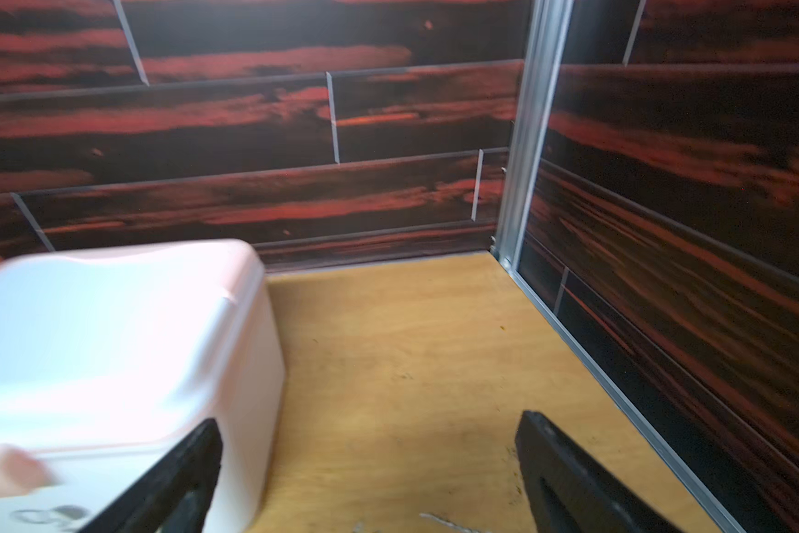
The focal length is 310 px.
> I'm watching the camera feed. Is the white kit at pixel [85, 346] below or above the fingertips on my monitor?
above
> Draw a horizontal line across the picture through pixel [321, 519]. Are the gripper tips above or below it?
above
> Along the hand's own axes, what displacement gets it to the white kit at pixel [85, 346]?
left: 16.1 centimeters, down: 3.3 centimeters and forward: 7.1 centimeters
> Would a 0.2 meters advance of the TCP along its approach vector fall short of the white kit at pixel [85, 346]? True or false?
false
